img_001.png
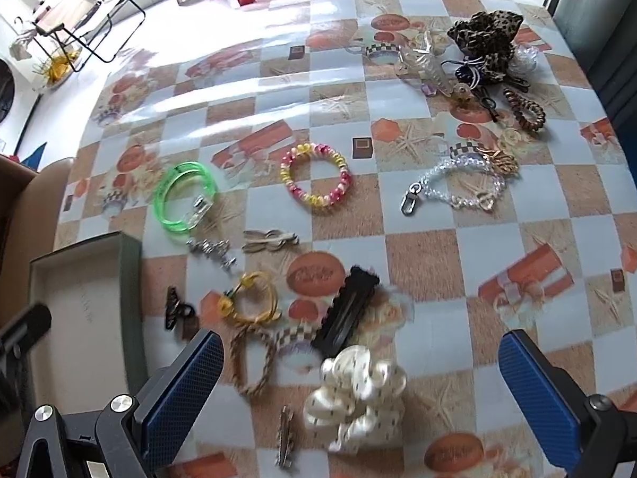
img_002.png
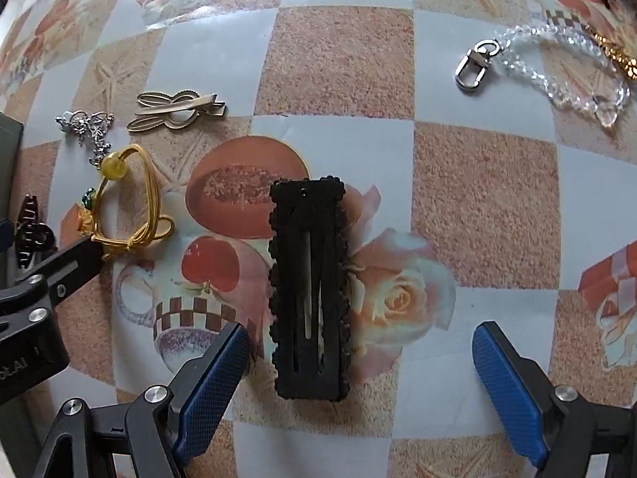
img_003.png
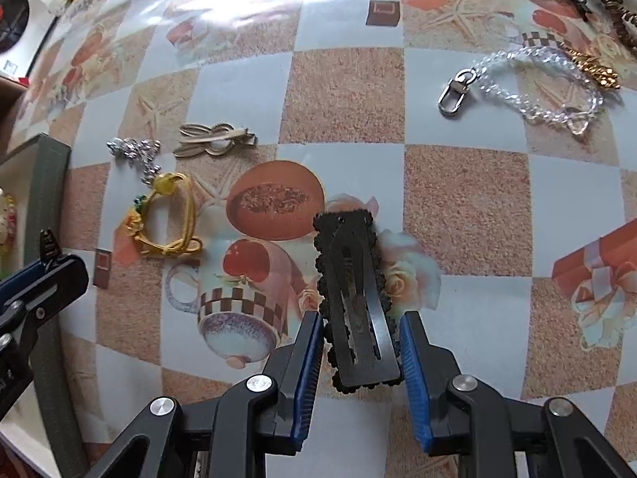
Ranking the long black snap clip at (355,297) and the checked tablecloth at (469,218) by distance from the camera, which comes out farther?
checked tablecloth

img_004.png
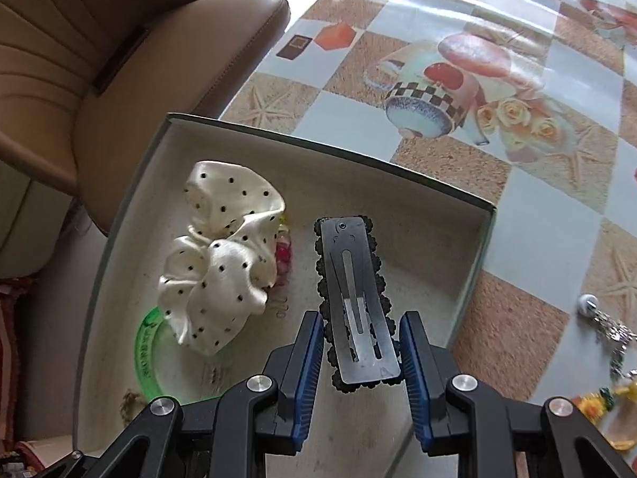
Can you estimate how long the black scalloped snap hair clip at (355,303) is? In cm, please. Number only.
7.1

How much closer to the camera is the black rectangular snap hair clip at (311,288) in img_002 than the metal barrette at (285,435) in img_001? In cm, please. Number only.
12.9

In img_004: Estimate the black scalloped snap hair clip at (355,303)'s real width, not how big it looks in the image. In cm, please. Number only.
2.7

